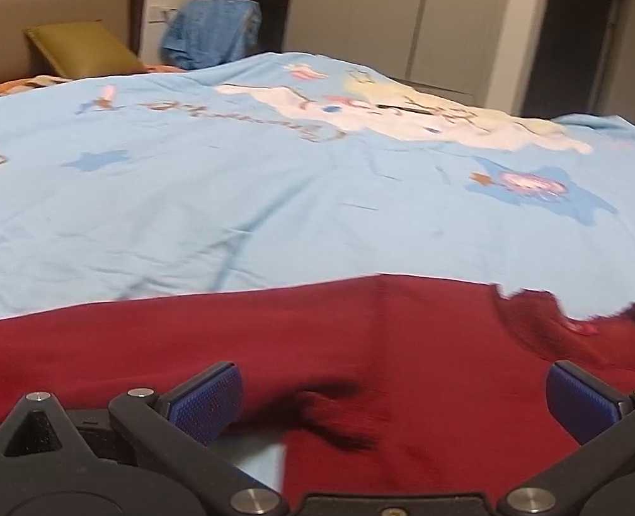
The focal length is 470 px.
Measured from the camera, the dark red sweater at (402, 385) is 28 centimetres away.
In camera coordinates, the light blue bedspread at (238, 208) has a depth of 49 centimetres.
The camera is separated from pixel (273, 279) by 39 centimetres.
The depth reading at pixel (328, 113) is 105 centimetres.
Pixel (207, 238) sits 42 centimetres from the camera.
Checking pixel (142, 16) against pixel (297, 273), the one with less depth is pixel (297, 273).
